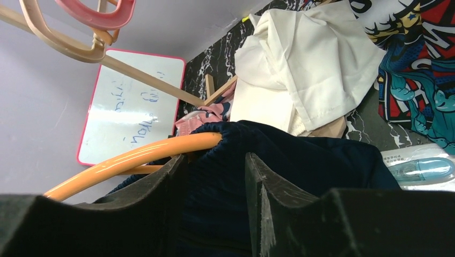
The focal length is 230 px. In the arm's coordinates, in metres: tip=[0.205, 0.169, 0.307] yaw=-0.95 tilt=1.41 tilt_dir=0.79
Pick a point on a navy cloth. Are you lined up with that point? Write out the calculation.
Navy cloth: pixel (323, 163)
Where the gripper would land if it went straight down: (215, 158)
Offset right in the image ≈ 0.002 m
Offset up in the image ≈ 0.029 m, after correcting for the viewing angle (in raw pixels, the point is below the landing spot)
Image right, in the arm's axes = (cos(yaw), sin(yaw)) = (cos(-0.95), sin(-0.95)) = (0.582, -0.813)
Image up, in the arm's axes = (-sin(yaw), cos(yaw)) = (0.813, 0.582)
Move = offset right × image right + offset up × image up = 0.002 × (0.582, -0.813) + 0.029 × (0.813, 0.582) = (0.025, 0.015) m
Target = tip + move = (0.205, 0.169) + (0.025, 0.015) = (0.230, 0.184) m
Distance to move = √(0.025² + 0.015²) = 0.029 m
Lined up (within 0.02 m)? 0.029 ≥ 0.02, so no
